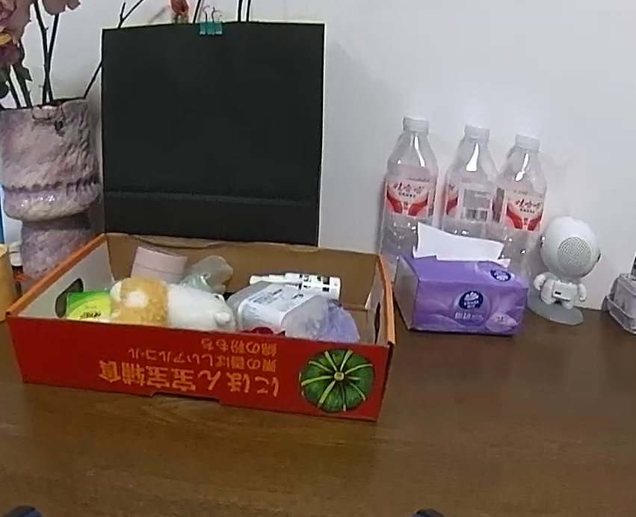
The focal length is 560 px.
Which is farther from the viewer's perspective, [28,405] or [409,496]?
[28,405]

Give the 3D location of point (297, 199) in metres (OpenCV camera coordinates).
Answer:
(-0.021, -0.067, 0.623)

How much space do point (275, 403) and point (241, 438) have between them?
46 millimetres

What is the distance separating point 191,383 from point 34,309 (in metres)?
0.176

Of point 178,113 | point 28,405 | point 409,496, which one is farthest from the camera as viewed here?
point 178,113

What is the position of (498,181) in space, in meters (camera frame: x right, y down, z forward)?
(0.233, -0.106, 0.690)

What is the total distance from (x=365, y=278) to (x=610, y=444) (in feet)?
1.066

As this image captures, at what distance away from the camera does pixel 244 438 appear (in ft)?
1.331

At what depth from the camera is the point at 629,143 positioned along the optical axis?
2.258ft

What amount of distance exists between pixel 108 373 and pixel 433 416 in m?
0.283

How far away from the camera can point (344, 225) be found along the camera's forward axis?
2.491 feet

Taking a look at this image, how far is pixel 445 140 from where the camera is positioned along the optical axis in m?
0.713

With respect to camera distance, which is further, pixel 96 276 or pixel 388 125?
pixel 388 125

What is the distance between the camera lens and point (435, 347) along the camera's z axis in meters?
0.583

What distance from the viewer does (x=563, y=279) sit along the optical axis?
0.700 metres

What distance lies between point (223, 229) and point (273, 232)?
5.8cm

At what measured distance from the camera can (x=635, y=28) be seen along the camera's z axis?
2.082ft

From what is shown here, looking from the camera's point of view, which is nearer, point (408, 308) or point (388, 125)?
point (408, 308)

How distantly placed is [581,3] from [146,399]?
72.0cm

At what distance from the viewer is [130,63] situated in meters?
0.586

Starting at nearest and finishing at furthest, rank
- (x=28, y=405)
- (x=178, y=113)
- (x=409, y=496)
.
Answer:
1. (x=409, y=496)
2. (x=28, y=405)
3. (x=178, y=113)

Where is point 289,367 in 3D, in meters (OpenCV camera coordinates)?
(-0.022, 0.085, 0.428)

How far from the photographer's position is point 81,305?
0.529 metres
